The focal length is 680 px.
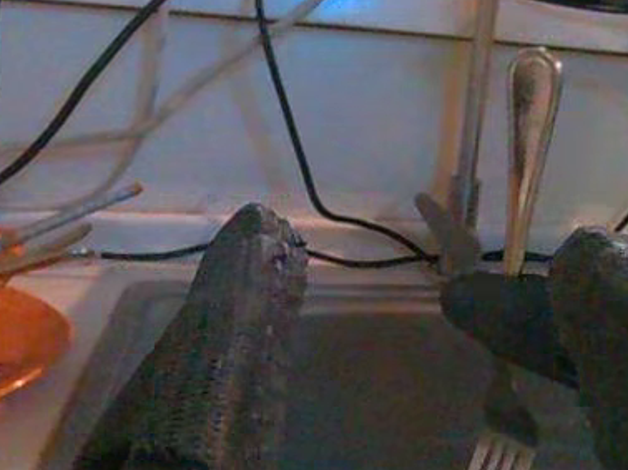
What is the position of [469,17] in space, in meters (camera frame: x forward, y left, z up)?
(0.521, -0.123, 0.173)

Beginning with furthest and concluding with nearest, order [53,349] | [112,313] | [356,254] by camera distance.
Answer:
[356,254] > [112,313] > [53,349]

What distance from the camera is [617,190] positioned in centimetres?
59.6

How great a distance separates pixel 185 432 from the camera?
6.3 centimetres

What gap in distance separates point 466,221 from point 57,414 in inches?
13.01

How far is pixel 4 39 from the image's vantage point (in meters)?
0.498

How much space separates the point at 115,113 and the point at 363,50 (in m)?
0.196

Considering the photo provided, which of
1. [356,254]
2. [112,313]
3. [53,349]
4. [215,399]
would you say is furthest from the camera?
[356,254]

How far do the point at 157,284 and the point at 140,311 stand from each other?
0.043 meters

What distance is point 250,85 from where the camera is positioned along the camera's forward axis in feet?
1.712

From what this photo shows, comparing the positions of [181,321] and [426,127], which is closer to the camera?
[181,321]

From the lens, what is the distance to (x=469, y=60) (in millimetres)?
535

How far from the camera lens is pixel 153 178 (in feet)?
1.786

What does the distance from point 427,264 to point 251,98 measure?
7.90 inches

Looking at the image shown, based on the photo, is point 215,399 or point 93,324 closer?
point 215,399

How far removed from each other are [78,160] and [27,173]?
0.039 meters

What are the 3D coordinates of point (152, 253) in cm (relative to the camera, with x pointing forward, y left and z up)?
(55.5, 13.0, -1.5)

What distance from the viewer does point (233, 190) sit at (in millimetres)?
556

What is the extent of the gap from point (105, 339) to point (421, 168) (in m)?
0.280

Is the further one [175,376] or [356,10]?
[356,10]

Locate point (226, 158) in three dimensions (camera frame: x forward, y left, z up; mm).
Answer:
(544, 69, 61)

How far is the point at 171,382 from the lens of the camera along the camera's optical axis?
0.224 ft

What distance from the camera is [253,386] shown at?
0.071 meters
